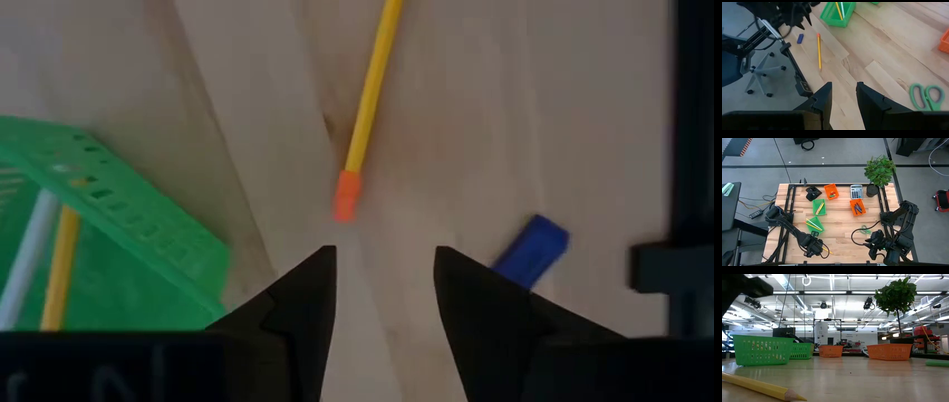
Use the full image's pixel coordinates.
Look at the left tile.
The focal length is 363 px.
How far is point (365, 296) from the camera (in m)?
0.192
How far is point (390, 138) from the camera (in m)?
0.165
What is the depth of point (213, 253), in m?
0.160
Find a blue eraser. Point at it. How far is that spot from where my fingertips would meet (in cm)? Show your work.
Where the fingertips would meet: pixel (393, 267), depth ≈ 11.0 cm
Blue eraser: pixel (531, 248), depth ≈ 17.8 cm
Forward = object depth − fingertip depth = 17.8 − 11.0 = 6.8 cm
Right of the fingertips ≈ 7.5 cm
Down from the fingertips ≈ 0.3 cm
Straight-line distance = √(forward² + right² + down²) = √(6.8² + 7.5² + 0.3²) = 10.1 cm
